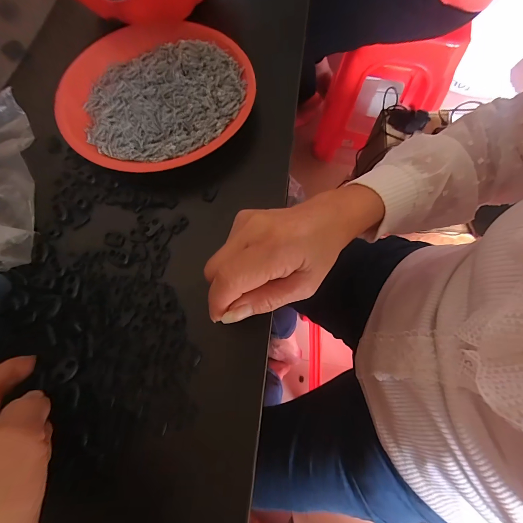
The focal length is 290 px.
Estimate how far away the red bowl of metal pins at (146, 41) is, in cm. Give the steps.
Edge pixels: (54, 96), (255, 96)
Physical size ≈ 20.9 cm
Apparent size = 255 - 54 = 201 px
Depth = focal length × physical size / apparent size = 290 × 20.9 / 201 = 30.2 cm
